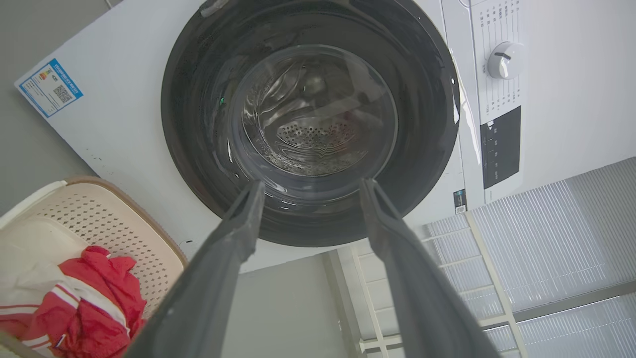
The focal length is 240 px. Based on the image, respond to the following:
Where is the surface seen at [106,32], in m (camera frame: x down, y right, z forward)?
(-0.216, -0.323, 0.362)

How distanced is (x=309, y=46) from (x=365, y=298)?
1.840 metres

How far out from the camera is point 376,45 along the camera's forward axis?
0.354 m

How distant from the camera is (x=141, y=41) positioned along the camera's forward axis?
14.49 inches

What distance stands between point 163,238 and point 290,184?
0.276m

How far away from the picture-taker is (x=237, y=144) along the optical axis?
485 millimetres

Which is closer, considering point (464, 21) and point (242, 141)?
point (464, 21)

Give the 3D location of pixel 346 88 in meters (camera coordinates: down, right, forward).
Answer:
(-0.147, 0.054, 0.429)

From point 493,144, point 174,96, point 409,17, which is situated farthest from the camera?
point 493,144

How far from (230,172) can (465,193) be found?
48.7 cm

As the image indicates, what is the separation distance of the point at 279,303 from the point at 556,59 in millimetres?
1159

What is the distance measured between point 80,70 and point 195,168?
0.806 feet

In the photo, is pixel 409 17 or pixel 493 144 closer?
pixel 409 17

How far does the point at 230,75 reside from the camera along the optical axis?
388mm

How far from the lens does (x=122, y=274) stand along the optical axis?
0.453 metres

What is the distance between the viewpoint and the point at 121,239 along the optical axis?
0.472 m

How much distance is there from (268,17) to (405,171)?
339 mm

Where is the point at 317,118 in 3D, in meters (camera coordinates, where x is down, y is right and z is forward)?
(-0.104, 0.003, 0.477)

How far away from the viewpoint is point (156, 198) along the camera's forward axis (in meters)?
0.533

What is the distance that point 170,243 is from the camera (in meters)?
0.487

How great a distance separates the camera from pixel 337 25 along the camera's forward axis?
341mm

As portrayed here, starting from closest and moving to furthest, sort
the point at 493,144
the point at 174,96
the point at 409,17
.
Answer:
the point at 409,17
the point at 174,96
the point at 493,144

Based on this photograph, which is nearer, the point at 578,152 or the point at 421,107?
the point at 421,107
